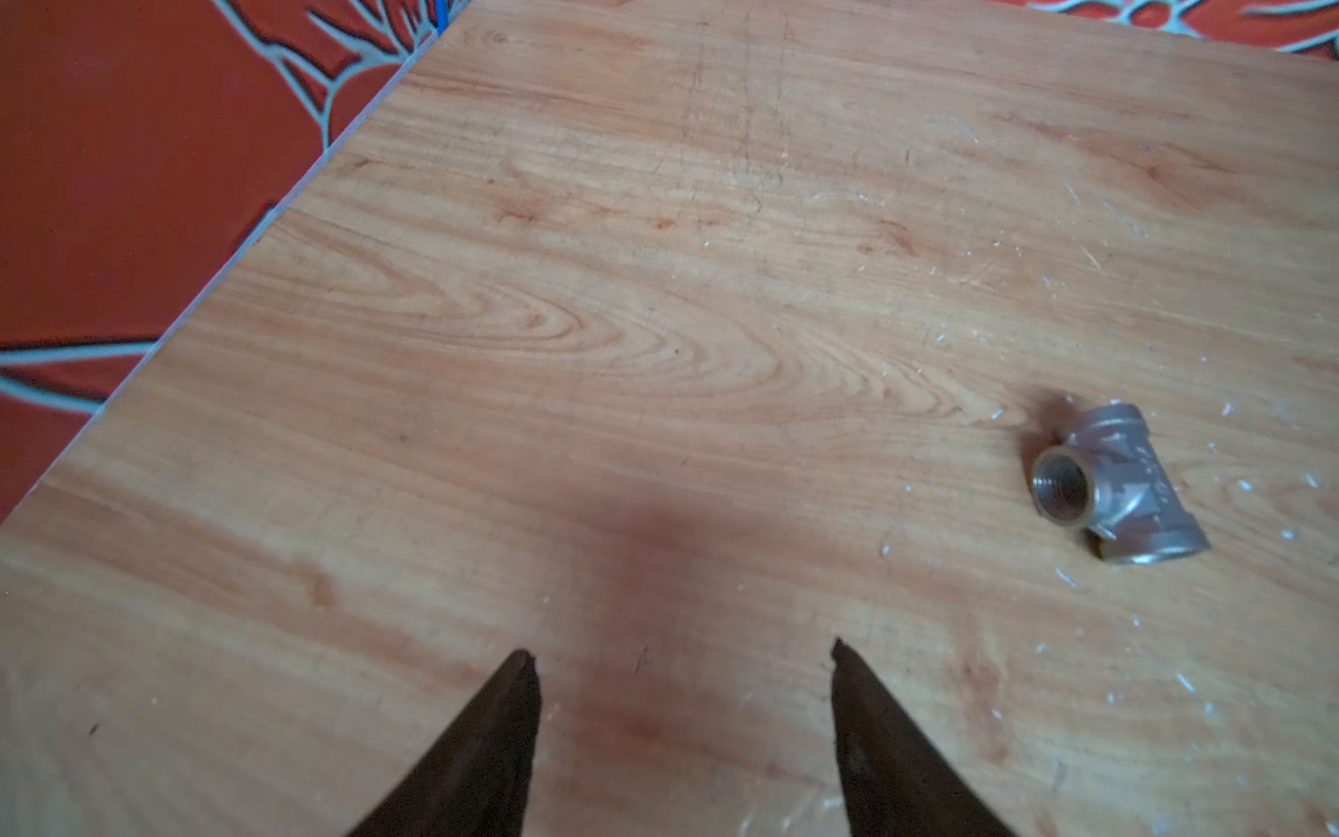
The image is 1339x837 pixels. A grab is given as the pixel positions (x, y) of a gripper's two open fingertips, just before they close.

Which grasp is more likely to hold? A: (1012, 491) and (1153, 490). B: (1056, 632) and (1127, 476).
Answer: A

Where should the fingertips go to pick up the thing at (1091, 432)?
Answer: [[1082, 397], [1161, 608]]

